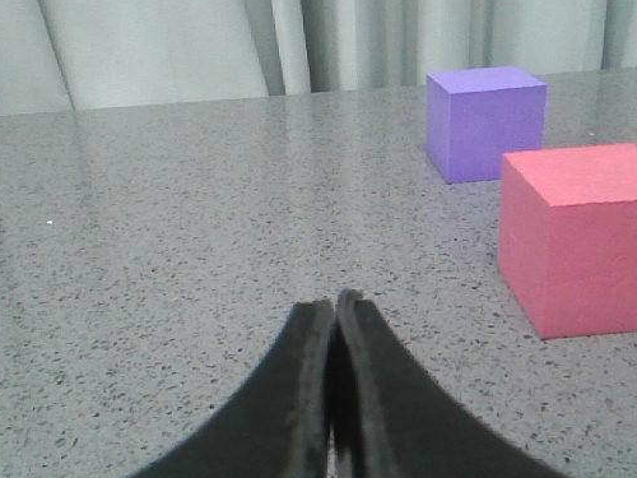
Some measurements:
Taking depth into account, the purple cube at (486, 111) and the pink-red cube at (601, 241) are 165 mm apart.
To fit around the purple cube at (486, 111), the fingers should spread 75 mm.
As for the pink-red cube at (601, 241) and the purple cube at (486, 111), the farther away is the purple cube.
